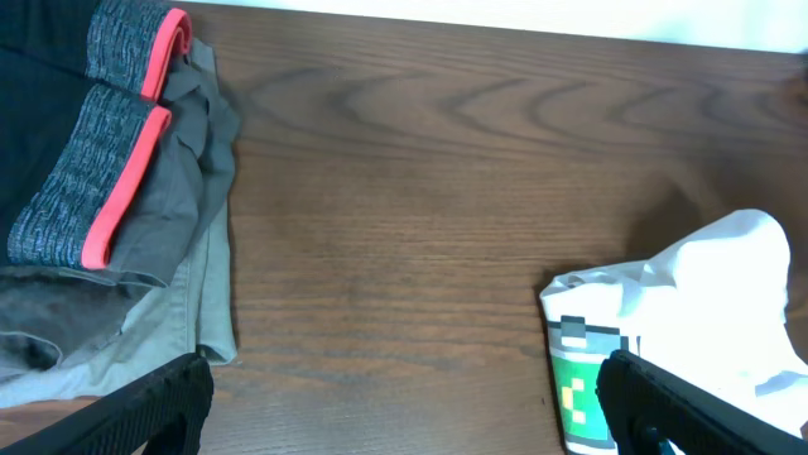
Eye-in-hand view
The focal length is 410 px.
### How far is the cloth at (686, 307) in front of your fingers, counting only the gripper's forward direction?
The approach-axis offset between the TCP and the cloth at (686, 307) is 19.7 cm.

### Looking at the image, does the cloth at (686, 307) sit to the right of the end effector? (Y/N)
Y

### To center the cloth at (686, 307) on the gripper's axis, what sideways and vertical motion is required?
To line the gripper up with the cloth at (686, 307) in its own frame, it should move 22.6 cm right and 13.0 cm down.

